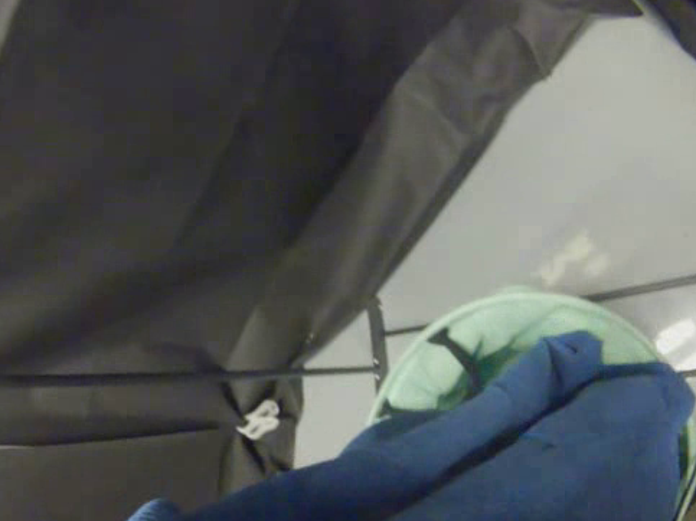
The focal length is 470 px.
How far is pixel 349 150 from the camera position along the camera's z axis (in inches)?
33.90

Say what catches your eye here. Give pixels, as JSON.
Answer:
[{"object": "pale green laundry hamper", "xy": [482, 338]}, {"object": "blue garment", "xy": [466, 510]}]

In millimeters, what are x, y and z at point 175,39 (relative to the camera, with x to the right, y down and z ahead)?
(-173, -325, 499)

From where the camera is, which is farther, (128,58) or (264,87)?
(264,87)

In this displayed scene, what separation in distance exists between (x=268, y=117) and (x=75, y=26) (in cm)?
33.1

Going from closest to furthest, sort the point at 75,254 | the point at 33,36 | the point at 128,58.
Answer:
the point at 33,36 → the point at 128,58 → the point at 75,254

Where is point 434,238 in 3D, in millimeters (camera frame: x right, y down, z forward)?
(175, -55, 923)

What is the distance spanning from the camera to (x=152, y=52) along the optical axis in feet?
1.608

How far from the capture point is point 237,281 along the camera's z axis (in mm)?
895

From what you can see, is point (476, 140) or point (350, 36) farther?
point (476, 140)

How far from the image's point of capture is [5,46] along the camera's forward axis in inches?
14.13

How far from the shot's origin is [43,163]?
1.586 feet

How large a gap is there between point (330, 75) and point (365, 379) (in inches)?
25.31

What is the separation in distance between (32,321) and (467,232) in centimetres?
79.0

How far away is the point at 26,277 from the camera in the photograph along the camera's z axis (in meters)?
0.561

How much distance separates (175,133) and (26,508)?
0.832m

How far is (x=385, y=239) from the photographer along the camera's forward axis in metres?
0.941

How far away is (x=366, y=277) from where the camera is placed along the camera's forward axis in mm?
973
